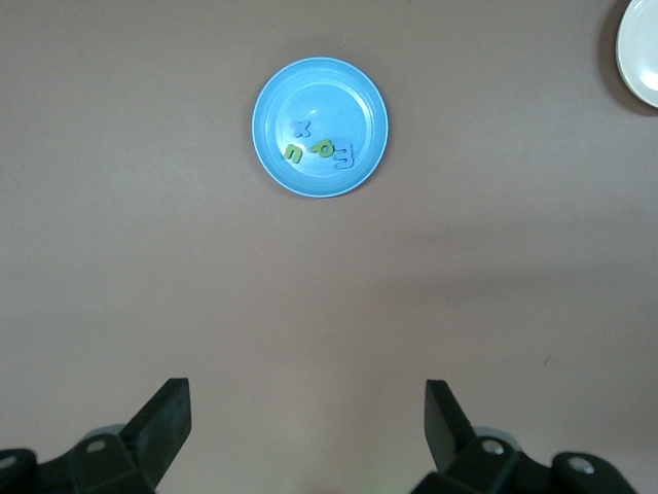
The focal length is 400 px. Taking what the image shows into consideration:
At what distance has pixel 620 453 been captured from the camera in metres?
0.675

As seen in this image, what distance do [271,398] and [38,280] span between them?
427 mm

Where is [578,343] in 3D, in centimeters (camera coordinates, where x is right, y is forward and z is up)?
(40.4, 64.9, -15.1)

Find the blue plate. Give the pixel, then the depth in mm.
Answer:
[269,154], 598 mm

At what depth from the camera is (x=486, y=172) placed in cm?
61.2

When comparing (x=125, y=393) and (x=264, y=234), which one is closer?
(x=264, y=234)

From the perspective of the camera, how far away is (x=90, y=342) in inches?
25.85

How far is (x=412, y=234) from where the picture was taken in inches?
24.66

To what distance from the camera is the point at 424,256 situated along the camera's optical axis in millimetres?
631

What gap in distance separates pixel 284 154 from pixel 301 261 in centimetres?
16.7

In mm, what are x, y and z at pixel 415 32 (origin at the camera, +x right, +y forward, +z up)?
(123, 584, 323)

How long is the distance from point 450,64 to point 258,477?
29.25 inches

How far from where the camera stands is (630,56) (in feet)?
1.875

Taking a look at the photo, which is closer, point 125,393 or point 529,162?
point 529,162

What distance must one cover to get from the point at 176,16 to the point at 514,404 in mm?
813

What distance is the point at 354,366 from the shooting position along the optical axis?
0.658 m

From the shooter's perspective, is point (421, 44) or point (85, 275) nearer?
point (421, 44)

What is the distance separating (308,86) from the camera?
1.934 ft
